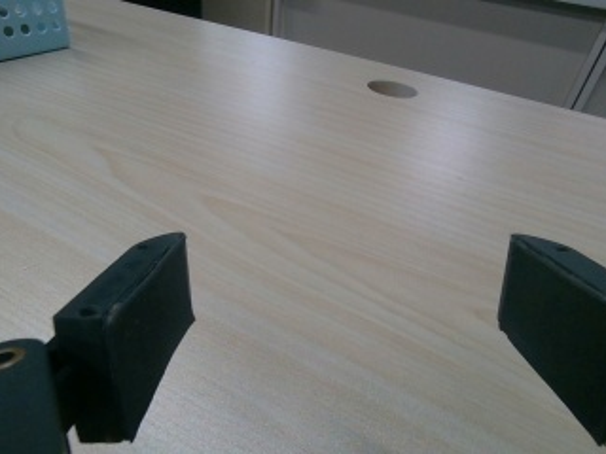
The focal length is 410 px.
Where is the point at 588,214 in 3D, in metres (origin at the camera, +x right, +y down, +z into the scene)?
(0.175, -0.008, 0.249)

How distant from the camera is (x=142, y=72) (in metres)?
0.367

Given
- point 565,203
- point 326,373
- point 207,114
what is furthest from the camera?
point 207,114

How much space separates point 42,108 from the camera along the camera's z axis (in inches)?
11.43

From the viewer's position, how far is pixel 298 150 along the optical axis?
0.278m

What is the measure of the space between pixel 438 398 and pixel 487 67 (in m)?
1.563

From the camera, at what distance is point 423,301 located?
0.177 m

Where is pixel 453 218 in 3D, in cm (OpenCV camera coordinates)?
(8.5, -0.5, 23.1)

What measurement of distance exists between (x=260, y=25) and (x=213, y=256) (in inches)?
71.59

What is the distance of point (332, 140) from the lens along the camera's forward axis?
294 millimetres

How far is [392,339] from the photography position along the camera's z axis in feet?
0.520

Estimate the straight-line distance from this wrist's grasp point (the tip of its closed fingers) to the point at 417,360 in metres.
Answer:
0.067

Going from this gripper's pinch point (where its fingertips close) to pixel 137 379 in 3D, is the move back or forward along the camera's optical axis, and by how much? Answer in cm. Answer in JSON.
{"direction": "back", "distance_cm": 4.1}

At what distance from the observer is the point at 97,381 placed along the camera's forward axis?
64 millimetres

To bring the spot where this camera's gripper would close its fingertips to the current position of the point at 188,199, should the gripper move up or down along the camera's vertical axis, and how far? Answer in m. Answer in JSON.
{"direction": "up", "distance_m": 0.021}

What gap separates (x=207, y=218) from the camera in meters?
0.208

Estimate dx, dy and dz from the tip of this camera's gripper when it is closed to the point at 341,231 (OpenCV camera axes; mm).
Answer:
(10, -4, 98)

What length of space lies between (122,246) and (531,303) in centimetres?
16.4

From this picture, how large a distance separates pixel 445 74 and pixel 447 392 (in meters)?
1.587

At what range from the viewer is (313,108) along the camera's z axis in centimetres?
34.1

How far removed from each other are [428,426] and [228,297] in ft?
0.285

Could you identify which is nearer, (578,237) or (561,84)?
(578,237)

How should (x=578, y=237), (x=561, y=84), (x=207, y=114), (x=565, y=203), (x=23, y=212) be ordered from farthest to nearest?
(x=561, y=84), (x=207, y=114), (x=565, y=203), (x=578, y=237), (x=23, y=212)

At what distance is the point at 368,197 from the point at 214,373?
13.7 cm

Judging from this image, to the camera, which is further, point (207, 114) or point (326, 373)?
point (207, 114)

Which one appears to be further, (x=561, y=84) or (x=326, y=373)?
(x=561, y=84)

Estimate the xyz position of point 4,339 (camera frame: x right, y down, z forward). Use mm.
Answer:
(-103, 39, 141)
